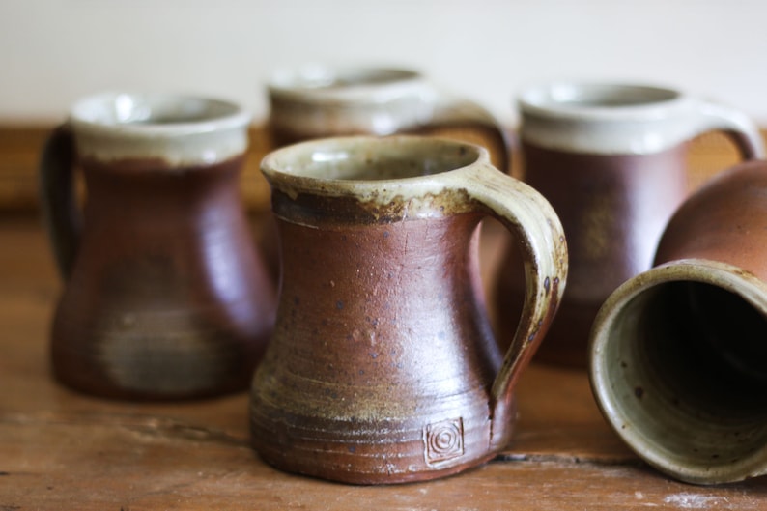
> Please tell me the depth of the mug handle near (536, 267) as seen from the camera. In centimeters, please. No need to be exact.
Somewhere near 54 cm.
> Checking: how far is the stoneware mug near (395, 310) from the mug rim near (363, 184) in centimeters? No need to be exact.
That's roughly 5 cm.
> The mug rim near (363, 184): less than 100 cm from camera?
Yes.
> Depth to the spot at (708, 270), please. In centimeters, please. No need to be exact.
Roughly 53 cm from the viewpoint.
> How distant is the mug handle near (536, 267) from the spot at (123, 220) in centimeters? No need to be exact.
Best guess: 18 cm.
